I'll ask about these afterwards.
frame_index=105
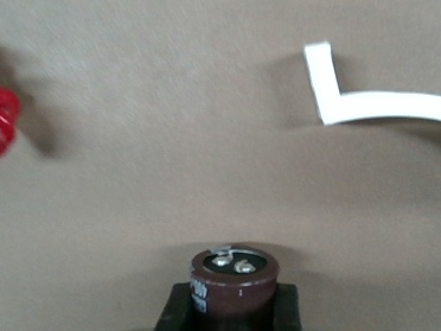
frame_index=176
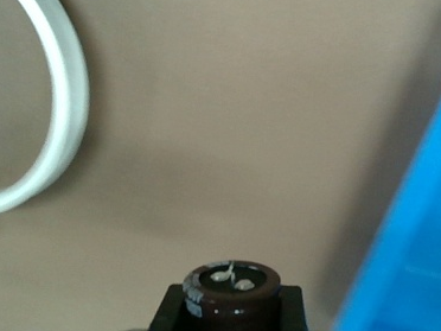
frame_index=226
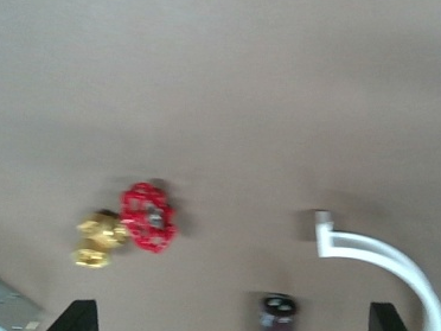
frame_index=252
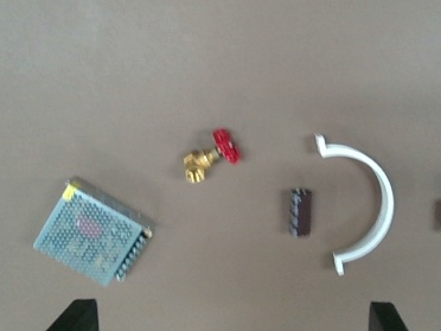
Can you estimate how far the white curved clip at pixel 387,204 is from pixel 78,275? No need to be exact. The distance is about 445 millimetres.
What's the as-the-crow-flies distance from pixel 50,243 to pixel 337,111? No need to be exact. About 423 millimetres, straight-line.
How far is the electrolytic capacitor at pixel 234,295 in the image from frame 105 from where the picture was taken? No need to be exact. It's roughly 141 millimetres from the lens.
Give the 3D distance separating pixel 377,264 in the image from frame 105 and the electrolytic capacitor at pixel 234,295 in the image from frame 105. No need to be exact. Roughly 63 millimetres in a straight line.
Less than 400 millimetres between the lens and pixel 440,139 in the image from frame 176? Yes.
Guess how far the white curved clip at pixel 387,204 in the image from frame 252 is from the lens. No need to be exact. It's 622 millimetres away.
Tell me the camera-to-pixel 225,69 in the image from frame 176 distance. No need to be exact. Roughly 248 millimetres.
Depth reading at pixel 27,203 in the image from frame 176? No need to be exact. 300 millimetres from the camera.
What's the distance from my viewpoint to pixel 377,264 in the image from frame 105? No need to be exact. About 171 millimetres from the camera.
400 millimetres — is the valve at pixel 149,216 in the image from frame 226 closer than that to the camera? Yes.
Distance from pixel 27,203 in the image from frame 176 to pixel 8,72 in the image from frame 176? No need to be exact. About 82 millimetres.
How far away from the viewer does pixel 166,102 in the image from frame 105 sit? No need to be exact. The depth is 176 millimetres.
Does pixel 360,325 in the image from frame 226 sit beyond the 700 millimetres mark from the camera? No.
